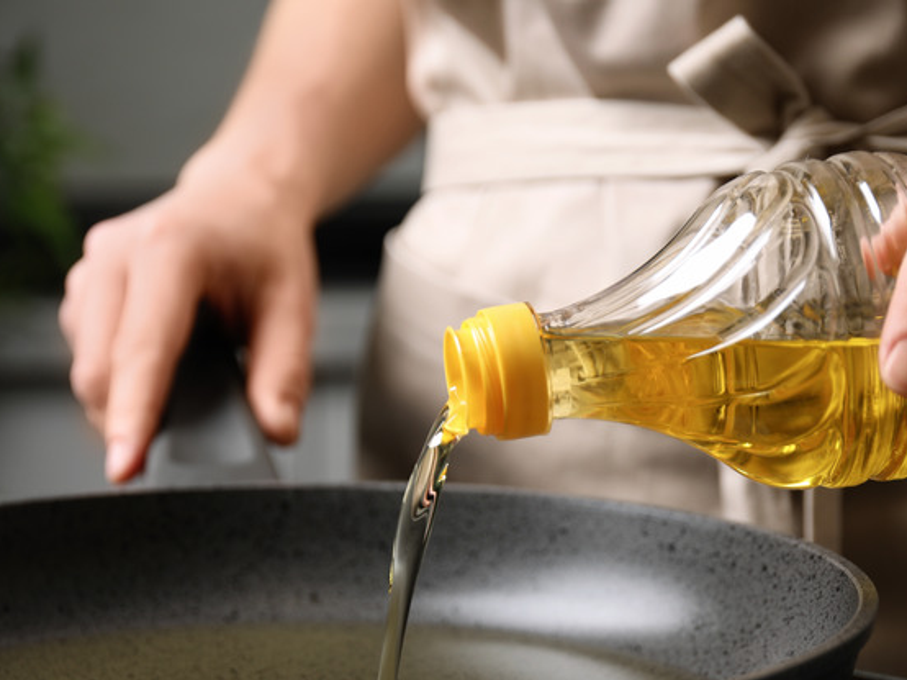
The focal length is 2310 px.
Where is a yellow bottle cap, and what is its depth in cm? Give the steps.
Position in the image: (498, 374)
Opposite edges: (490, 308), (506, 438)
Size in pixels = √((506 − 490)² + (438 − 308)²) = 131 px
Physical size ≈ 3.2 cm
Distance from the camera = focal length × physical size / size in pixels = 2310 × 3.2 / 131 = 56.4 cm
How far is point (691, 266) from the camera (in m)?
0.594
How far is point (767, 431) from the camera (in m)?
0.596
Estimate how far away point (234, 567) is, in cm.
73.8
